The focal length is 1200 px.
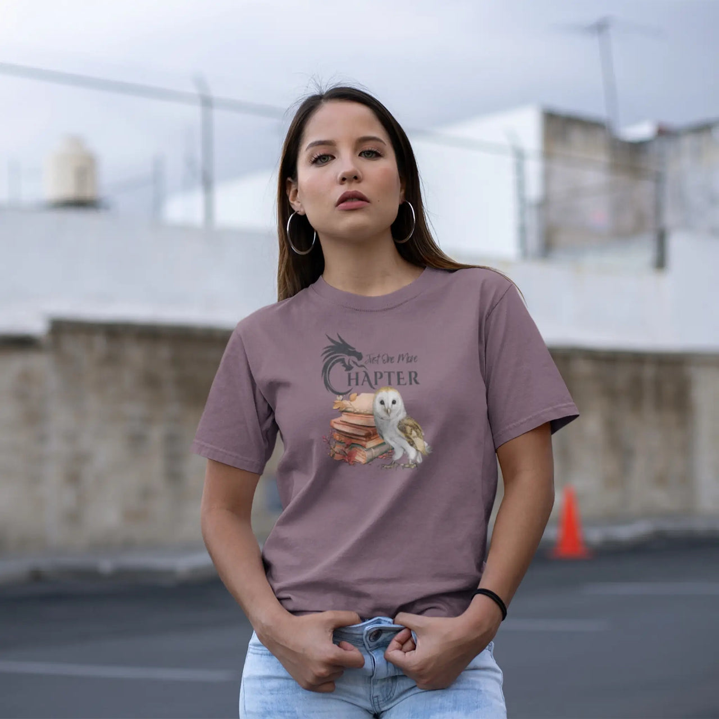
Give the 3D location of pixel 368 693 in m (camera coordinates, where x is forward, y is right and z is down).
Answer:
(2.05, 0.01, 0.57)

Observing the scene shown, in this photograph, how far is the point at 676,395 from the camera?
19750 millimetres

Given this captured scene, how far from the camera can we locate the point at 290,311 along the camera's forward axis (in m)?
2.31

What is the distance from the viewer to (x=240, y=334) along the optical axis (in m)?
2.30

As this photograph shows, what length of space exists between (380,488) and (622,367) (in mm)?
17416

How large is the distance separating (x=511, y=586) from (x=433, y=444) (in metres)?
0.28

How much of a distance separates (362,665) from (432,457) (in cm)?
37

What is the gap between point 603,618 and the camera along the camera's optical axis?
30.7ft

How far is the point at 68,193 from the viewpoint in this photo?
18.2 m

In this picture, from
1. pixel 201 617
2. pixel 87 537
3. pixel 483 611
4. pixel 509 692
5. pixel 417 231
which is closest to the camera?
pixel 483 611

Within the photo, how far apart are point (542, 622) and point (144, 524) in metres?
6.24

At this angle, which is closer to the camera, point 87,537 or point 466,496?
point 466,496

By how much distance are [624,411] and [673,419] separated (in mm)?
1162

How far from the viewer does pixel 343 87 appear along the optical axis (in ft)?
7.66

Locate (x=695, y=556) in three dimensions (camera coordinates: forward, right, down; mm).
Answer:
(14461, 4057, 2376)

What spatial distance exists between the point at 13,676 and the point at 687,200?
780 inches

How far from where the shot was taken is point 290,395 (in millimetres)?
2191

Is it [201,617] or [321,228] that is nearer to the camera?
[321,228]

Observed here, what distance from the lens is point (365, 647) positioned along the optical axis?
80.3 inches

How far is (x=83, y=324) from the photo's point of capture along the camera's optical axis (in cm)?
1388

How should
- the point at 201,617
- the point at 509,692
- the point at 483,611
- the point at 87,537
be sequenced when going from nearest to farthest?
the point at 483,611, the point at 509,692, the point at 201,617, the point at 87,537

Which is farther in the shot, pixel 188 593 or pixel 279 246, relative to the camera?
pixel 188 593

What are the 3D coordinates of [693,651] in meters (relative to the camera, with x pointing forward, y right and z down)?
(7.70, 2.14, 1.88)
